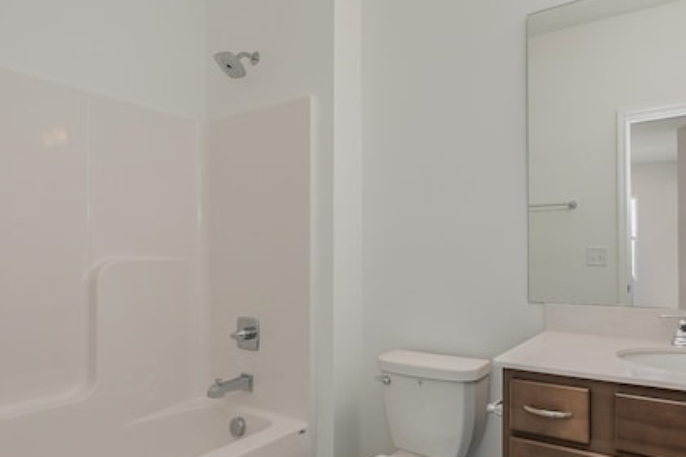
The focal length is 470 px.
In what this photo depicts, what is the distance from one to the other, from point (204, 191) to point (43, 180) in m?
0.71

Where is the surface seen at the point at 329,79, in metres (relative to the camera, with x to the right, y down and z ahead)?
(-0.05, -0.64, 2.08)

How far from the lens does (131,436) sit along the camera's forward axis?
2154mm

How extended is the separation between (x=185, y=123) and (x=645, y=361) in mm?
2291

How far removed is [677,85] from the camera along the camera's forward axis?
1394mm

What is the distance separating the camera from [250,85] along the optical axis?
242 centimetres

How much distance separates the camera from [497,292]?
173 centimetres

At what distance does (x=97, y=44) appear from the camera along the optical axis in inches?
88.0

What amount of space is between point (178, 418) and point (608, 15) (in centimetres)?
244

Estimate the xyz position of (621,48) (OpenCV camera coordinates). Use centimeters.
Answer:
(94, -61, 151)

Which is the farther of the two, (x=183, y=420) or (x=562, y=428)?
(x=183, y=420)

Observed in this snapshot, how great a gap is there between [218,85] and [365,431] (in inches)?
74.3

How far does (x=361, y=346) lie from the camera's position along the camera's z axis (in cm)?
212

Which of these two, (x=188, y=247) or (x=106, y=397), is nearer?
(x=106, y=397)

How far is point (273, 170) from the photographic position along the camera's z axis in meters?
2.22

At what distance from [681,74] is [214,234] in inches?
83.4

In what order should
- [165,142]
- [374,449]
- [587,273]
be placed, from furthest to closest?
[165,142]
[374,449]
[587,273]

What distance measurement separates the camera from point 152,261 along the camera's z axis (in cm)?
232

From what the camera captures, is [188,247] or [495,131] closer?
[495,131]

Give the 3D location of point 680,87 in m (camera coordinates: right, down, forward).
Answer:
(1.07, -0.45, 1.39)

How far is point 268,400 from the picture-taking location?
2166mm

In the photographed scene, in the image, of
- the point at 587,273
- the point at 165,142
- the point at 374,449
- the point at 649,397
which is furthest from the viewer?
the point at 165,142

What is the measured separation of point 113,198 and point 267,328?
2.88ft
